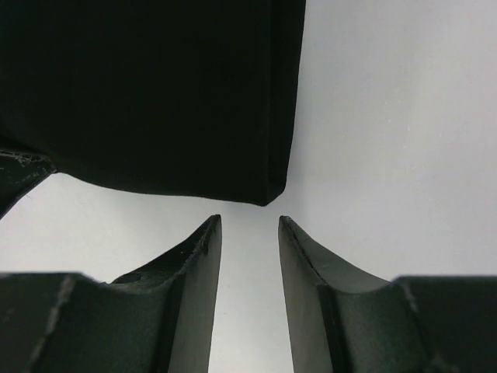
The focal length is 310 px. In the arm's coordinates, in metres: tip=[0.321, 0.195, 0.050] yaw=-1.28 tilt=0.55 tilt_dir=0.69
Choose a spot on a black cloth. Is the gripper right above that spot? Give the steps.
Black cloth: at (144, 96)
Going straight down, the gripper lands at: (261, 199)
Error right in the picture ≈ -0.061 m
Error up in the picture ≈ 0.057 m
Picture right, in the arm's axes = (cos(yaw), sin(yaw)) = (cos(-1.28), sin(-1.28)) = (0.287, -0.958)
Picture up, in the arm's axes = (-sin(yaw), cos(yaw)) = (0.958, 0.287)
Move = error right * picture right + error up * picture up = -0.061 * (0.287, -0.958) + 0.057 * (0.958, 0.287) = (0.037, 0.075) m
Goal = tip + move = (0.321, 0.195) + (0.037, 0.075) = (0.358, 0.270) m
Length of the move = sqrt(0.037^2 + 0.075^2) = 0.084 m
Lined up (within 0.02 m)? 0.084 >= 0.02, so no
